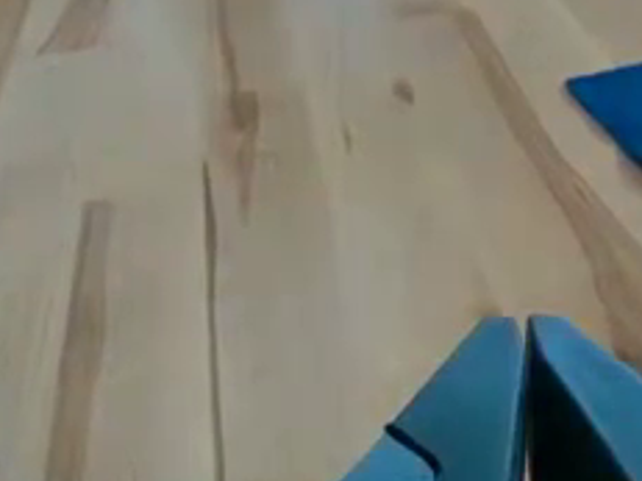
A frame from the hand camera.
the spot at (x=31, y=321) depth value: 0.300 m.
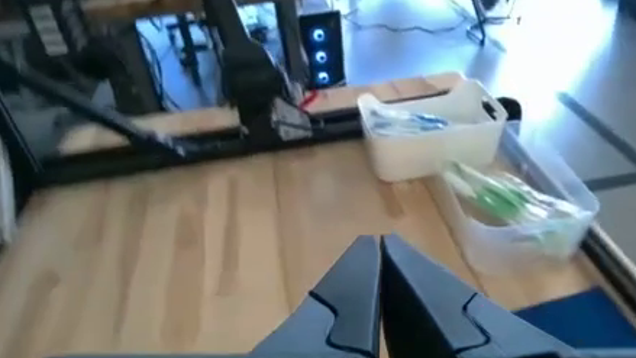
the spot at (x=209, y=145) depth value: 0.771 m.
